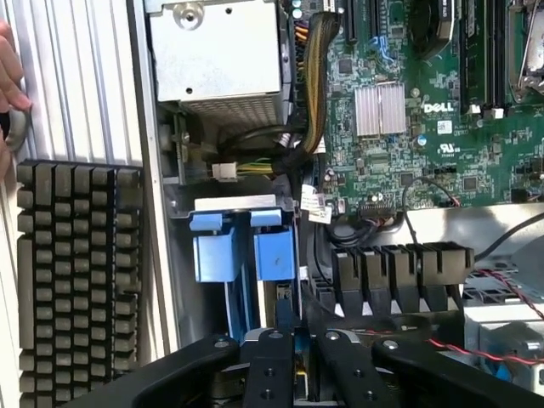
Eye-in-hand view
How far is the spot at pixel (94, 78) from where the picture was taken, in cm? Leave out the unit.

34.1

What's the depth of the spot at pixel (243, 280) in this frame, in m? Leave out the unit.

0.229

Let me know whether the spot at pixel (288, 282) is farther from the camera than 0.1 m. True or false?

true

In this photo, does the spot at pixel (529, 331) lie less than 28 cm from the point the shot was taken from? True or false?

true

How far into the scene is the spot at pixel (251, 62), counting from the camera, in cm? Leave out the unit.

16.5

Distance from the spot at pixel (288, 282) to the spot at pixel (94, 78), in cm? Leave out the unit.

29.9

